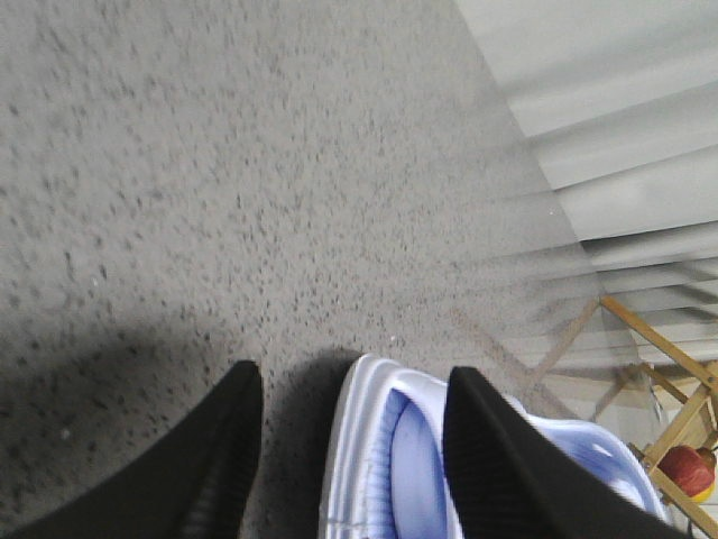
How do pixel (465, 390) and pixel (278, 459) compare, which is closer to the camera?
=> pixel (465, 390)
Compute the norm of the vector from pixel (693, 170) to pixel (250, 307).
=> ~699 millimetres
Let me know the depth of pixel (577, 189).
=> ~755 millimetres
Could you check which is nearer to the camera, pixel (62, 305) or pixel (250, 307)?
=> pixel (62, 305)
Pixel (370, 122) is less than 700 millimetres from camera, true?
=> yes
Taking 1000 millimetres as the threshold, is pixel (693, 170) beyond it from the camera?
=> no
